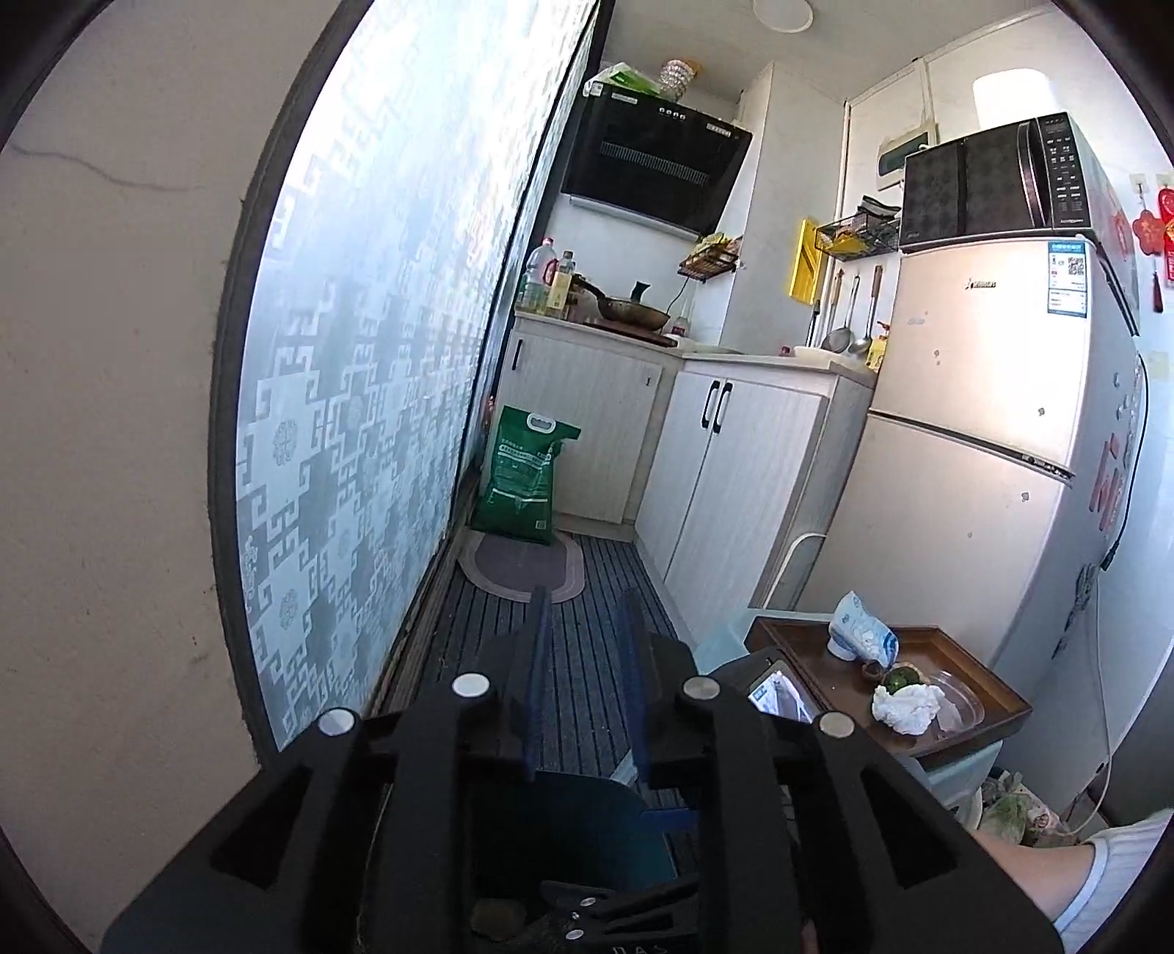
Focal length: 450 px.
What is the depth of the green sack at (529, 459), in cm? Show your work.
Physical size ≈ 41.9 cm
Opposite edges: (510, 536), (541, 415)
Apparent size = √((541 - 510)² + (536 - 415)²) = 125 px
Distance = focal length · physical size / apparent size = 450 · 41.9 / 125 = 150.8 cm
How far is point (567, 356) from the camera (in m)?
1.474
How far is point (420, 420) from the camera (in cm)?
56.3
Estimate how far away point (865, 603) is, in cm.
57.0
